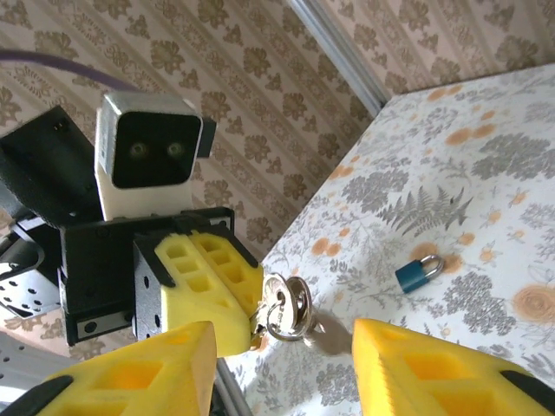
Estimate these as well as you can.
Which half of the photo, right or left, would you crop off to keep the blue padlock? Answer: left
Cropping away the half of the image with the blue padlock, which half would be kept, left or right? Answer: left
